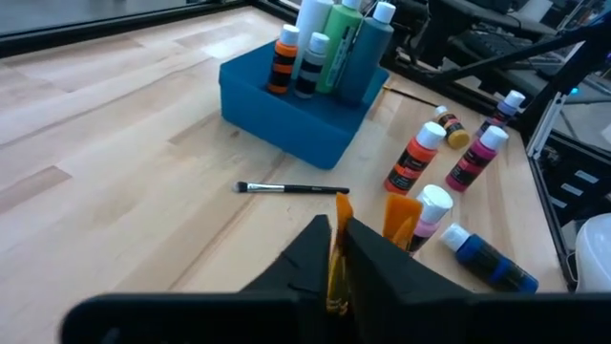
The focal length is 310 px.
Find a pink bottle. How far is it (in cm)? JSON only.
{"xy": [482, 151], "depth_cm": 40.8}
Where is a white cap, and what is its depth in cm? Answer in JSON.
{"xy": [454, 235], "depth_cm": 34.2}
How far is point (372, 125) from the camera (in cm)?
51.8
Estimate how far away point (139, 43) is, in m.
0.484
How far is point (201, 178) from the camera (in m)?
0.326
